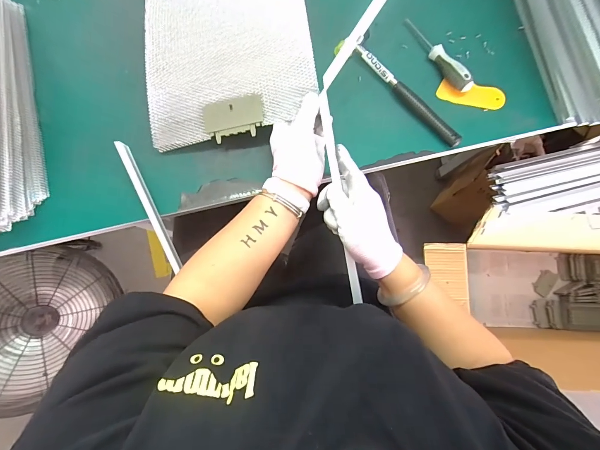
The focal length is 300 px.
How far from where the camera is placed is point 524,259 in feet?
3.291

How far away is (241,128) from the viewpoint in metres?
0.426

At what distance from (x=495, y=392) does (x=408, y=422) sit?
0.111 meters

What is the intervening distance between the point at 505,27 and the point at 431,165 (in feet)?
2.467

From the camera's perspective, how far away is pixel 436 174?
4.073ft

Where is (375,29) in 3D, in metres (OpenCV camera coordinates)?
(0.125, -0.324, 0.503)

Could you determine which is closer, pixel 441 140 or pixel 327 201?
pixel 327 201

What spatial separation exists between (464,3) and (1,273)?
1.225 meters

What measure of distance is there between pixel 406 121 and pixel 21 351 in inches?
42.79

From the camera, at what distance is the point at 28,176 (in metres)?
0.421

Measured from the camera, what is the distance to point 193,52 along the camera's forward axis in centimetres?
45.6

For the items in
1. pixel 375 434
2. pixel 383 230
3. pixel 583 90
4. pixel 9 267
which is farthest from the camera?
pixel 9 267

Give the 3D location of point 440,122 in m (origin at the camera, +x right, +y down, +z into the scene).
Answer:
(0.218, -0.159, 0.471)

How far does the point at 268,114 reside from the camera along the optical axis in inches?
16.69

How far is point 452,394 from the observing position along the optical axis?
0.816 ft

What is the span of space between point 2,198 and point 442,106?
0.638 m

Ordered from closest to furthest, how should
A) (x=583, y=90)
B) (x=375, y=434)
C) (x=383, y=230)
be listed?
(x=375, y=434) → (x=383, y=230) → (x=583, y=90)

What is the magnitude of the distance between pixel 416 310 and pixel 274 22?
1.484 ft

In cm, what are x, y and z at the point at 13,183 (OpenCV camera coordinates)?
(-37.6, -5.5, 39.8)

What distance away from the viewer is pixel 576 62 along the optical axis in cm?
44.6

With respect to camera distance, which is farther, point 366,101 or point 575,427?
point 366,101

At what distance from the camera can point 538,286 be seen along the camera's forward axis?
1007 mm

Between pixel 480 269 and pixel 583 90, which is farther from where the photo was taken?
pixel 480 269
